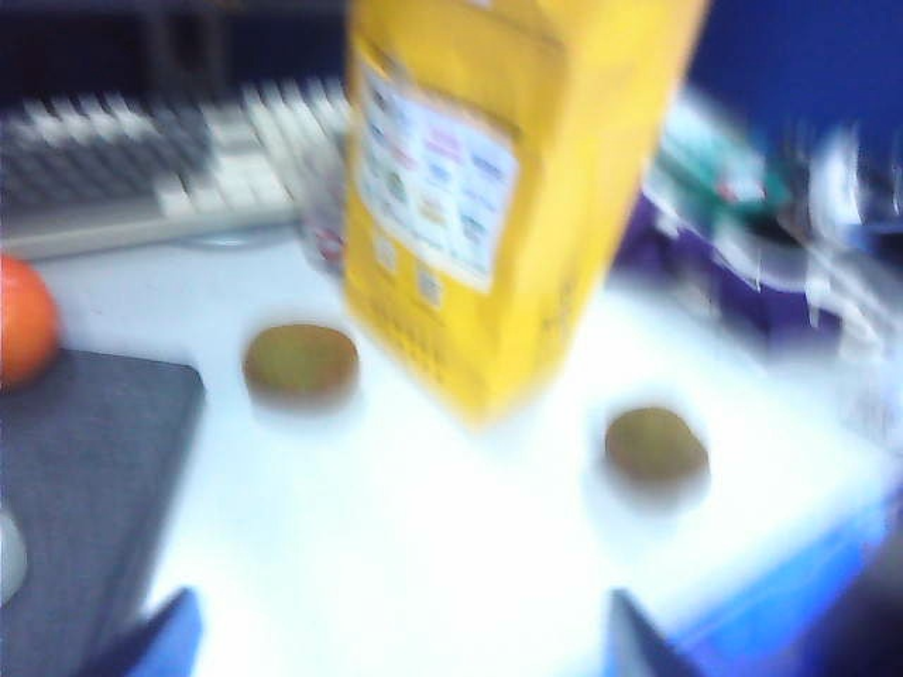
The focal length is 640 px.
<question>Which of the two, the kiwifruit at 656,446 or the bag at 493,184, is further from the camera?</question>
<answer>the kiwifruit</answer>
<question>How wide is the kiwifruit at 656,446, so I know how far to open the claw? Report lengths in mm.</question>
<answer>about 49 millimetres</answer>
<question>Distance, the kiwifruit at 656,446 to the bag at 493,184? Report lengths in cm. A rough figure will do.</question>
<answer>about 19 centimetres</answer>
